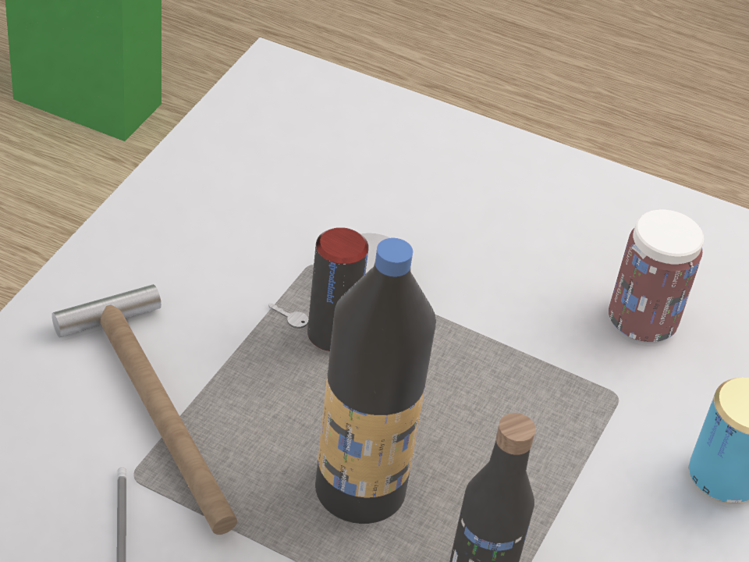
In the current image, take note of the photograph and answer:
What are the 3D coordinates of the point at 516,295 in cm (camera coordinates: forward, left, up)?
(168.3, -15.7, -1.6)

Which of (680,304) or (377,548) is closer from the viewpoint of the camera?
(377,548)

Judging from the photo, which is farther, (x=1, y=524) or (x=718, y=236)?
(x=718, y=236)

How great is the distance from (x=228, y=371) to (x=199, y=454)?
5.27 inches

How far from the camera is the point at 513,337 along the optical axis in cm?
163.5

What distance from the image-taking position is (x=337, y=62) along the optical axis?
311.2 cm

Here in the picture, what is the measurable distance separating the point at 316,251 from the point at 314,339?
4.56 inches

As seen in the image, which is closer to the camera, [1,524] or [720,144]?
[1,524]

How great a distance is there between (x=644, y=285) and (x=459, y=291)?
0.208m

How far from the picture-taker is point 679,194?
1.838 metres

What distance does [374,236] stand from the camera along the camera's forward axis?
1.676 metres

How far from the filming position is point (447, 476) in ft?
4.875

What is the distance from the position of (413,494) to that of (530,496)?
0.207 meters

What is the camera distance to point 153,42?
2.817 metres

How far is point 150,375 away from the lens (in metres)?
1.509

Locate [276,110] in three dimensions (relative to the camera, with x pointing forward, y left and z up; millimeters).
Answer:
(1880, 121, 211)

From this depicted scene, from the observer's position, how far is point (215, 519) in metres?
1.394
